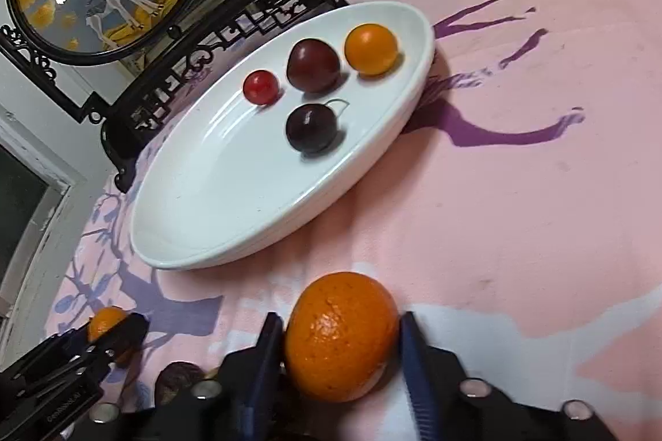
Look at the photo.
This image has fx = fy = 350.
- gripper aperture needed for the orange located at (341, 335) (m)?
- 0.036 m
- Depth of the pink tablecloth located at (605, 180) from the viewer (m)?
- 0.108 m
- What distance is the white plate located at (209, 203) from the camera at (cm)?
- 24.5 cm
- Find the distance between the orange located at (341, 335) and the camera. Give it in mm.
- 105 mm
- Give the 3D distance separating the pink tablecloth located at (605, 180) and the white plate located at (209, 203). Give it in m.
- 0.242 m
